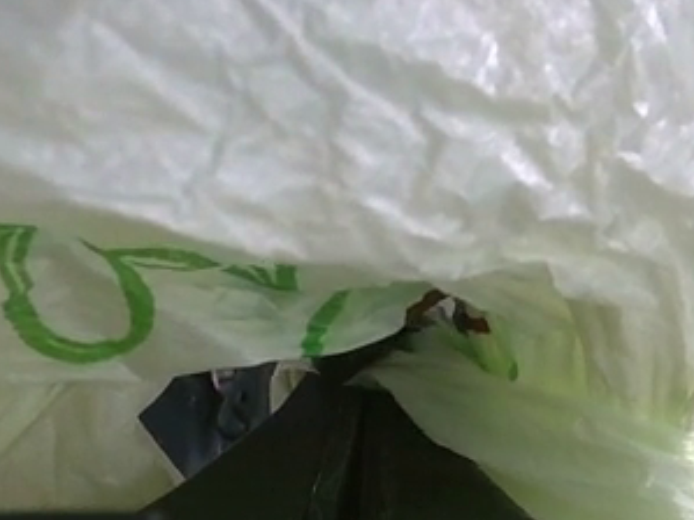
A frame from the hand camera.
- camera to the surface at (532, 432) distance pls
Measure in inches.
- 3.9in.
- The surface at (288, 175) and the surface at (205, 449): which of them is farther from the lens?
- The surface at (205, 449).
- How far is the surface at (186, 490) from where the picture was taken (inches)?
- 3.4in.
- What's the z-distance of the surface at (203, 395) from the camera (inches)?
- 18.7in.
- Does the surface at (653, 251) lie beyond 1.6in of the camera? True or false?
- True.
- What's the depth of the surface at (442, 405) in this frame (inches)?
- 4.1in.
